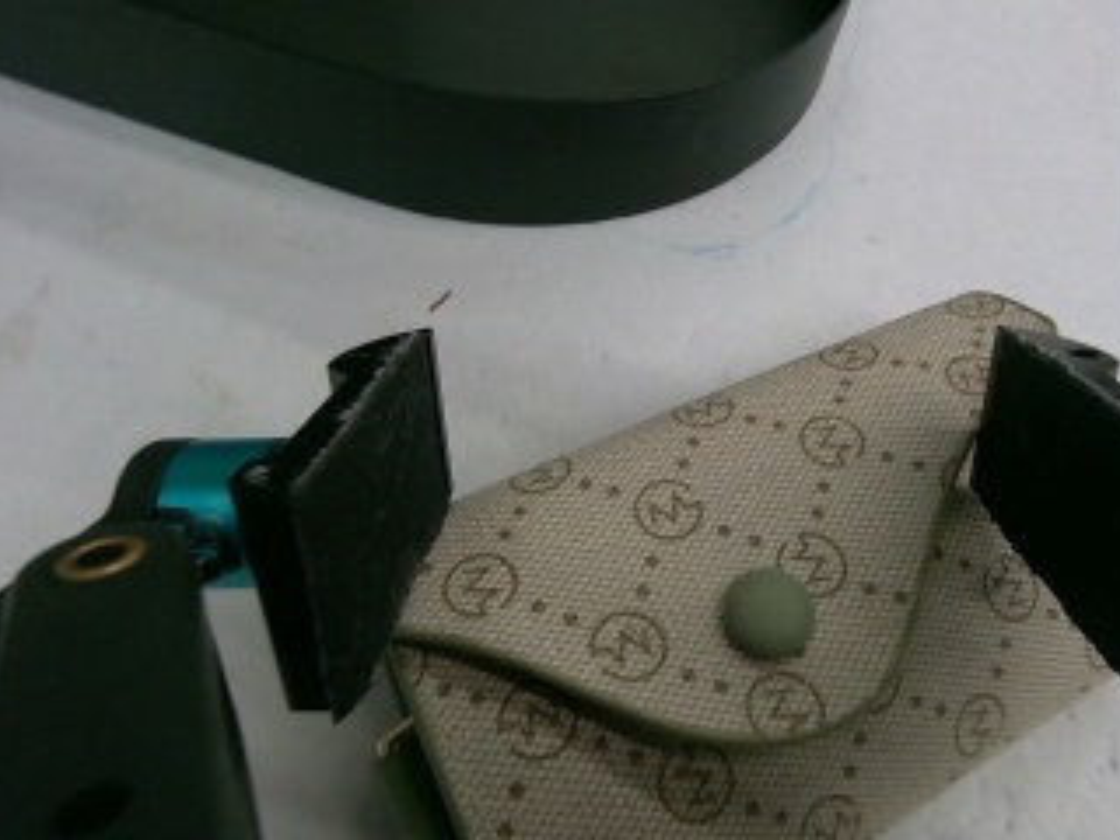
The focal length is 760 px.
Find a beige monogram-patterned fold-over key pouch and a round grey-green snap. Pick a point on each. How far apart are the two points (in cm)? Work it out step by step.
Beige monogram-patterned fold-over key pouch: pixel (736, 635), depth ≈ 8.3 cm
Round grey-green snap: pixel (768, 600), depth ≈ 8.4 cm
Difference across the image ≈ 0.5 cm
Depth difference = 8.4 - 8.3 = 0.1 cm
Total distance = √(difference across the image² + depth difference²) = √(0.5² + 0.1²) = 0.5 cm
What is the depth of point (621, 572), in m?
0.087
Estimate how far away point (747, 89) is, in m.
0.130
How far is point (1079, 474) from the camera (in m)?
0.076
